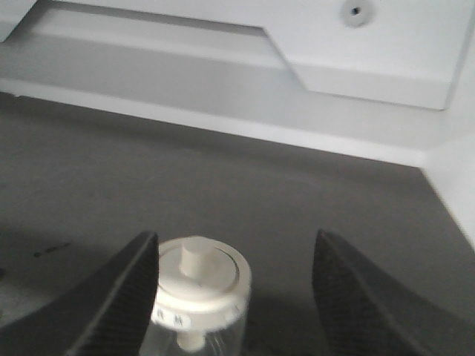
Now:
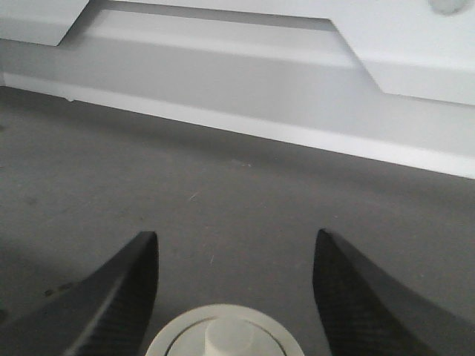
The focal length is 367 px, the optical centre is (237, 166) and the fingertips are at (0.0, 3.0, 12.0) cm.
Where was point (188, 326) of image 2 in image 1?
[169, 249]
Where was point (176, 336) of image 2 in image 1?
[161, 254]
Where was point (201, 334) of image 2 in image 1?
[178, 251]
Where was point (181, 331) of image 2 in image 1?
[164, 251]
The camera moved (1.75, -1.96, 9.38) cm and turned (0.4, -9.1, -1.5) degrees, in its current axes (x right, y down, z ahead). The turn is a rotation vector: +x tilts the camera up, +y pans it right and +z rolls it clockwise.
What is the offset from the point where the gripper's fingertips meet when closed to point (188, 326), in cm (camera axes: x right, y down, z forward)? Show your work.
In image 1: (169, 249)
Lens distortion: small
Corrected for the turn = (169, 249) rotated by (-0.4, 9.1, 1.5) degrees = (226, 249)
Parallax in y = 249 - 326 = -77 px
Pixels from centre = 249 - 166 = 83 px
Depth = (focal length · move down - pixels from centre · move ahead) / parallax = (367 · (-1.96) - 83 · 9.38) / (-77) = (-719.32 - 778.54) / (-77) = -1497.86 / (-77) = 19.5 cm
Right of the camera = (x - centre x) · depth / focal length = (188 - 237) · 19.5 / 367 = -2.6 cm
Down from the camera = (y - centre y) · depth / focal length = (326 - 166) · 19.5 / 367 = 8.5 cm
Offset = (right, down, depth) - fingertips = (-2.6, 8.5, 19.5) - (0.0, 3.0, 12.0) = (-2.6, 5.5, 7.5) cm
Is that point where the fingertips would close? no
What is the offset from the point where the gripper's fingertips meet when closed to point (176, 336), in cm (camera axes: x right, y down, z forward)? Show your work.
In image 1: (161, 254)
Lens distortion: small
Corrected for the turn = (161, 254) rotated by (-0.4, 9.1, 1.5) degrees = (218, 254)
Parallax in y = 254 - 336 = -82 px
Pixels from centre = 254 - 166 = 88 px
Depth = (focal length · move down - pixels from centre · move ahead) / parallax = (367 · (-1.96) - 88 · 9.38) / (-82) = (-719.32 - 825.44) / (-82) = -1544.76 / (-82) = 18.8 cm
Right of the camera = (x - centre x) · depth / focal length = (176 - 237) · 18.8 / 367 = -3.1 cm
Down from the camera = (y - centre y) · depth / focal length = (336 - 166) · 18.8 / 367 = 8.7 cm
Offset = (right, down, depth) - fingertips = (-3.1, 8.7, 18.8) - (0.0, 3.0, 12.0) = (-3.1, 5.7, 6.8) cm
Is that point where the fingertips would close? no
